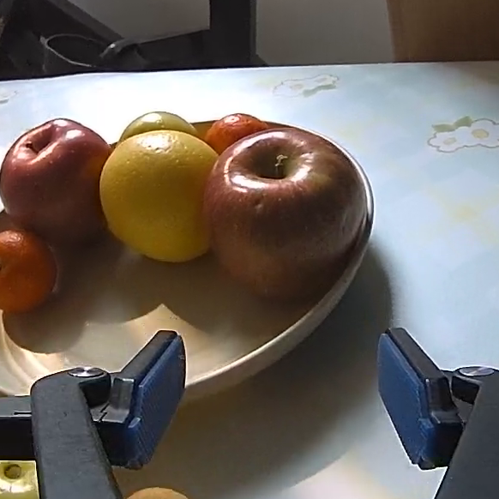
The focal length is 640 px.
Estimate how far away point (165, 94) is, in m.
0.486
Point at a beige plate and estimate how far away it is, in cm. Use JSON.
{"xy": [117, 295], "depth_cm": 28.3}
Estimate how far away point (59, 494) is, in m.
0.065
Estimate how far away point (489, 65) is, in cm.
42.4
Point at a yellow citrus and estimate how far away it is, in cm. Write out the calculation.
Position in the image: (154, 175)
Opposite edges: (149, 256), (162, 131)
Size in the image = sqrt((162 - 149)**2 + (256 - 131)**2) = 126 px
Real size ~ 5.5 cm
Distance = focal length * real size / size in the image = 640 * 5.5 / 126 = 27.9 cm
